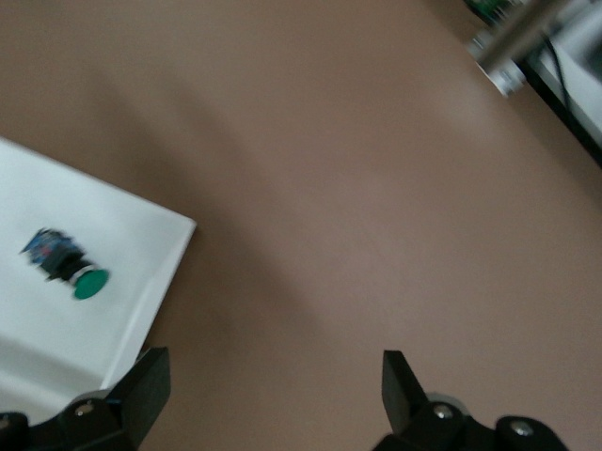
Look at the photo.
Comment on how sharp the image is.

The image is somewhat soft and blurry overall.

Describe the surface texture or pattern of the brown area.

It looks smooth and plain, with no printed pattern, only soft shadows and a faint sheen.

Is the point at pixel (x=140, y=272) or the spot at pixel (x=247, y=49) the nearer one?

The point at pixel (x=140, y=272) is closest.

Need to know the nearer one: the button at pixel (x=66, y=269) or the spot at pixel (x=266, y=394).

The button at pixel (x=66, y=269) sits closer.

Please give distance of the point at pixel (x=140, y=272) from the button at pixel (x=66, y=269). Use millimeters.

About 73 millimetres, straight-line.

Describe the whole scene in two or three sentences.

A plain brown surface fills most of the view, with a white tray-like object on the left holding a small part that has a green round cap, a black body and a blue section. Two black gripper fingers reach in from the bottom edge. In the top right corner, part of some equipment with a metallic cylinder and a dark cable is visible.

